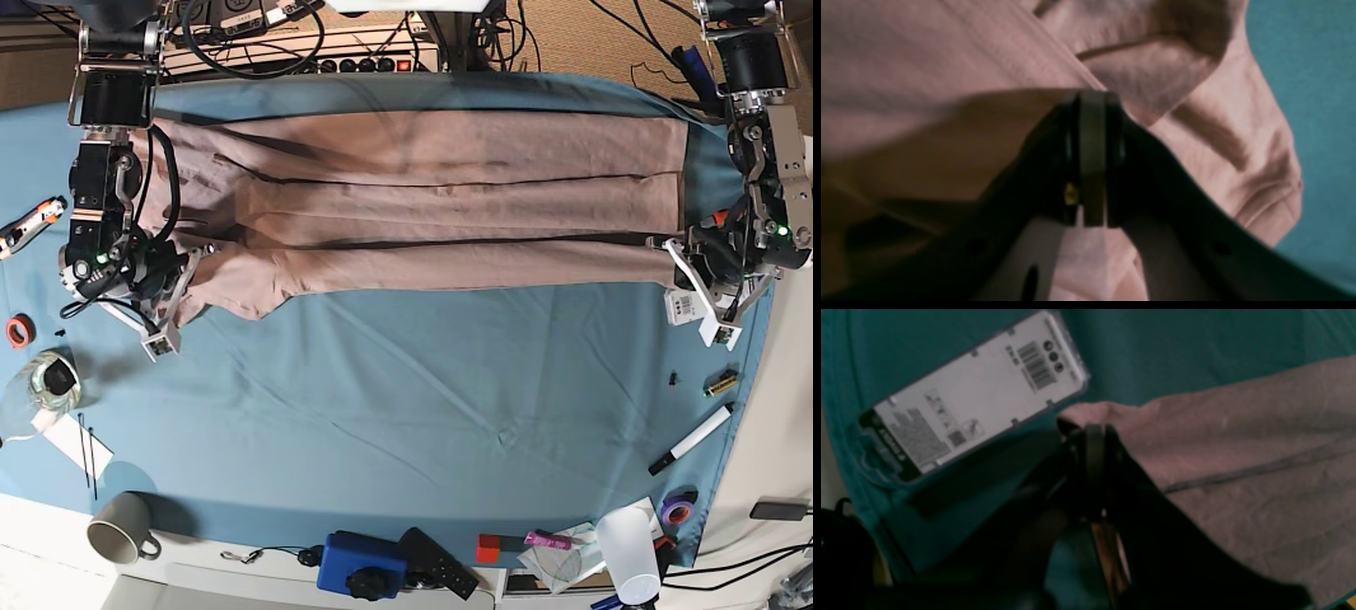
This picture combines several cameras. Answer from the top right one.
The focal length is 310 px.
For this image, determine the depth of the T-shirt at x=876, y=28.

3.9 inches

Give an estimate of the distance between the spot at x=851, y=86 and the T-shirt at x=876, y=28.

0.8 inches

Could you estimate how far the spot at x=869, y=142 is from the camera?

4.2 inches

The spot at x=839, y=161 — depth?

4.2 inches

